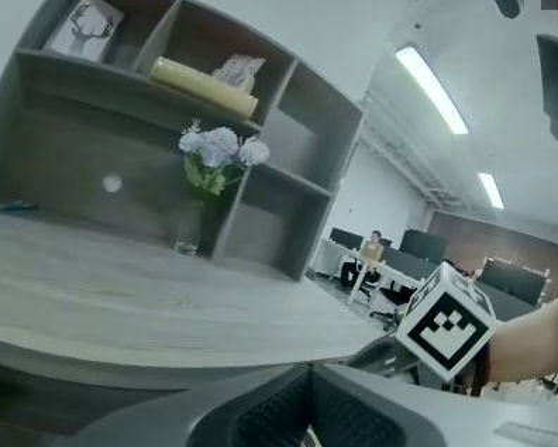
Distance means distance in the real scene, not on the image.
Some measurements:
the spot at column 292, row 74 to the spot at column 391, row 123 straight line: 298.5cm
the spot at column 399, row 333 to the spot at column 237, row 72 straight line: 60.8cm
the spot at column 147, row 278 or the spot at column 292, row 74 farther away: the spot at column 292, row 74
